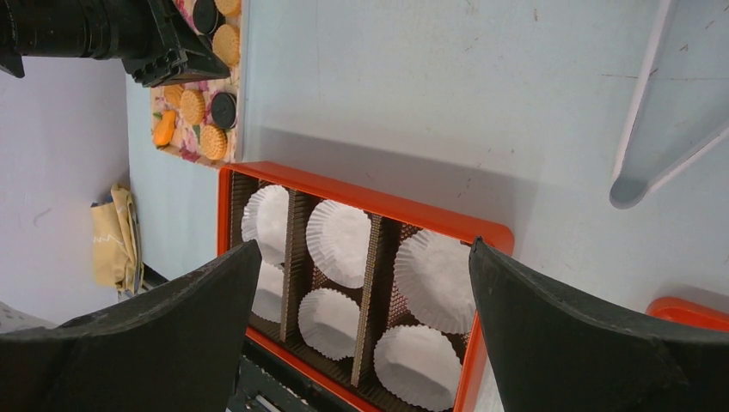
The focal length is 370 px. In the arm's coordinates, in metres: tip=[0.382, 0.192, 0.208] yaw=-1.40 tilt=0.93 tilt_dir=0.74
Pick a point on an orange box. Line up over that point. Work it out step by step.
Orange box: at (378, 202)
Spot straight below the gripper: (502, 197)
Error right in the image ~ -0.096 m
Error up in the image ~ -0.008 m
Image right, in the arm's axes = (cos(yaw), sin(yaw)) = (cos(-1.40), sin(-1.40)) = (0.170, -0.985)
Image up, in the arm's axes = (-sin(yaw), cos(yaw)) = (0.985, 0.170)
Move = error right * image right + error up * image up = -0.096 * (0.170, -0.985) + (-0.008) * (0.985, 0.170) = (-0.024, 0.093) m
Goal = tip + move = (0.382, 0.192) + (-0.024, 0.093) = (0.358, 0.285) m
Distance to move = sqrt((-0.024)**2 + 0.093**2) = 0.096 m
Lined up to begin with (within 0.02 m)? 0.096 >= 0.02, so no
